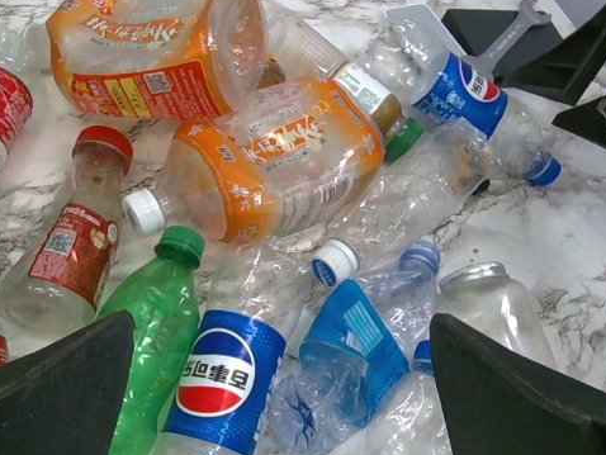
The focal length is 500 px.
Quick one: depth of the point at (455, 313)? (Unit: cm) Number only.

37.2

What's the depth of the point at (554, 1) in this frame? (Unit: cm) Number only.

72.7

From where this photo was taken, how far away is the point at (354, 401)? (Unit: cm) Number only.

31.8

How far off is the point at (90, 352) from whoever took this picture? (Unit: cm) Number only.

11.8

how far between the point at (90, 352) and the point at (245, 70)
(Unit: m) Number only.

0.279

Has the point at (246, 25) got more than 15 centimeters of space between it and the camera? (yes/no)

Yes.

